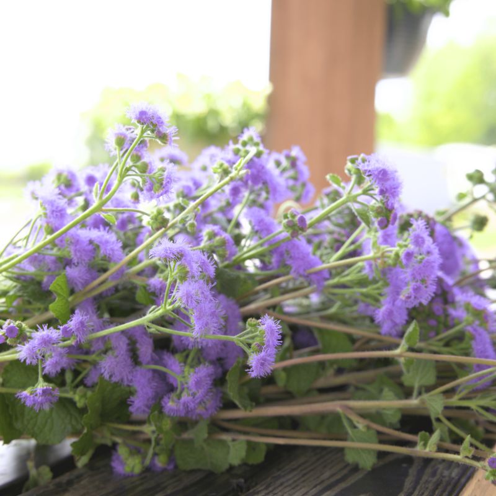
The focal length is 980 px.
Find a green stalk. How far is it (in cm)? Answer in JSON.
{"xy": [173, 222], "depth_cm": 74.6}
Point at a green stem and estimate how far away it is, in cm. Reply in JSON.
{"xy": [350, 445], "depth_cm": 78.6}
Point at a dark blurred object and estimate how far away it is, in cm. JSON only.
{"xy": [404, 38], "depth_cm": 249.8}
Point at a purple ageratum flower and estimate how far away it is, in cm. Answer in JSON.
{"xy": [420, 266], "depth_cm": 79.9}
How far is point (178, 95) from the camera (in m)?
3.098
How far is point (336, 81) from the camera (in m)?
2.480
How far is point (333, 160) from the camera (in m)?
2.498
